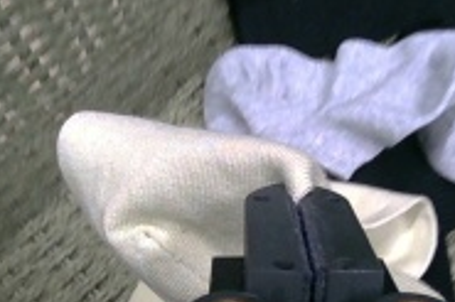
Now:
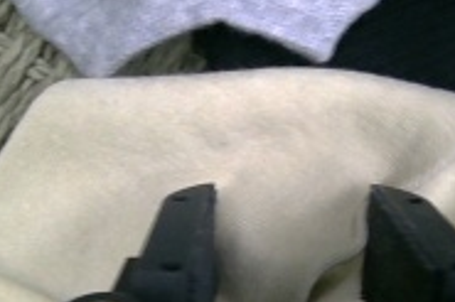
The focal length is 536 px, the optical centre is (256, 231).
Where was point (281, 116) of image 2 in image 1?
hidden
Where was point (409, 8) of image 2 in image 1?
[391, 165]
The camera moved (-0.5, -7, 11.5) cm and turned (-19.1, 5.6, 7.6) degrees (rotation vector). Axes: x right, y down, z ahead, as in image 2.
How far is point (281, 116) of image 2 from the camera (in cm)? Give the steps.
Same point in image 1: hidden, so can't triangulate
Depth ≈ 9.7 cm
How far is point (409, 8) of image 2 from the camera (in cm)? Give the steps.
Same point in image 1: (391, 165)
Lens distortion: small
With the camera's turn undone = (391, 165) rotated by (19.1, -5.6, -7.6) degrees = (324, -44)
Parallax in x = 324 − 409 = -85 px
Pixels from centre = 324 − 256 = 68 px
Depth = (focal length × move right − pixels from centre × move ahead) ÷ parallax = (536 × (-0.5) − 68 × 11.5) ÷ (-85) = (-268 − 782) ÷ (-85) = -1050 ÷ (-85) = 12.4 cm
